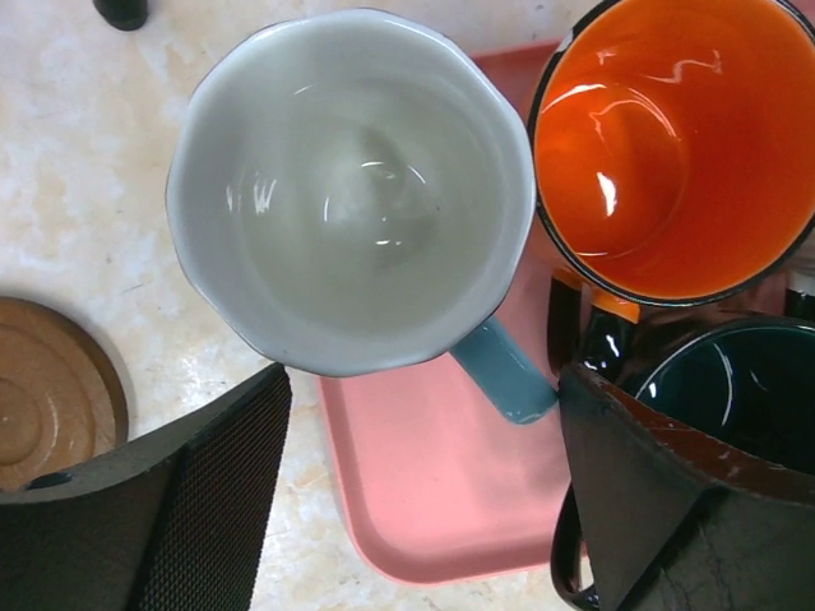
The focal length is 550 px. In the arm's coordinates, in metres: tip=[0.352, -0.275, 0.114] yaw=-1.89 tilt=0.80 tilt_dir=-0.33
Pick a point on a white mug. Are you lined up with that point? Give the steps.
White mug: at (352, 184)
Where the gripper would land, going straight down: (421, 334)
Offset right in the image ≈ -0.018 m
Offset up in the image ≈ 0.050 m
Image right, in the arm's axes = (cos(yaw), sin(yaw)) = (cos(-1.89), sin(-1.89)) = (-0.314, -0.949)
Image up, in the arm's axes = (-sin(yaw), cos(yaw)) = (0.949, -0.314)
Move = offset right * image right + offset up * image up = -0.018 * (-0.314, -0.949) + 0.050 * (0.949, -0.314) = (0.053, 0.001) m
New position = tip + move = (0.352, -0.275) + (0.053, 0.001) = (0.405, -0.274) m
Distance to move = sqrt(0.053^2 + 0.001^2) = 0.053 m
Lined up (within 0.02 m)? 0.053 >= 0.02, so no
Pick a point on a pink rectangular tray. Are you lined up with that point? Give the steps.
Pink rectangular tray: at (453, 477)
Where the gripper would land, going straight down: (421, 334)
Offset right in the image ≈ 0.015 m
Offset up in the image ≈ -0.067 m
Image right, in the arm's axes = (cos(yaw), sin(yaw)) = (cos(-1.89), sin(-1.89)) = (-0.314, -0.949)
Image up, in the arm's axes = (-sin(yaw), cos(yaw)) = (0.949, -0.314)
Move = offset right * image right + offset up * image up = 0.015 * (-0.314, -0.949) + (-0.067) * (0.949, -0.314) = (-0.068, 0.007) m
New position = tip + move = (0.352, -0.275) + (-0.068, 0.007) = (0.284, -0.268) m
Distance to move = sqrt((-0.068)^2 + 0.007^2) = 0.068 m
Lined up (within 0.02 m)? 0.068 >= 0.02, so no
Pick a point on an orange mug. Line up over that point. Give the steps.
Orange mug: at (686, 117)
Where the gripper would land, going straight down: (421, 334)
Offset right in the image ≈ 0.101 m
Offset up in the image ≈ 0.086 m
Image right, in the arm's axes = (cos(yaw), sin(yaw)) = (cos(-1.89), sin(-1.89)) = (-0.314, -0.949)
Image up, in the arm's axes = (-sin(yaw), cos(yaw)) = (0.949, -0.314)
Move = offset right * image right + offset up * image up = 0.101 * (-0.314, -0.949) + 0.086 * (0.949, -0.314) = (0.050, -0.123) m
New position = tip + move = (0.352, -0.275) + (0.050, -0.123) = (0.402, -0.398) m
Distance to move = sqrt(0.050^2 + (-0.123)^2) = 0.133 m
Already lined up (within 0.02 m)? 0.133 >= 0.02, so no
